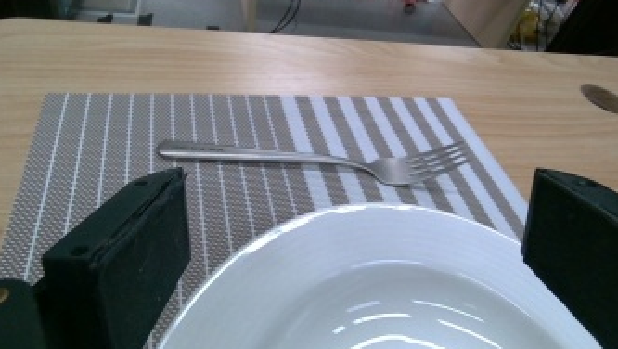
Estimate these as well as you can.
Locate a fork and estimate the distance from the camera (millimetres). column 299, row 158, 257 mm
which of the point at column 516, row 257 and the point at column 78, row 327 does the camera see from farther away The point at column 516, row 257.
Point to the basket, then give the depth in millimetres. Basket not found.
From the viewpoint of this shot, is the plate at column 373, row 312 under 360 mm away? Yep.
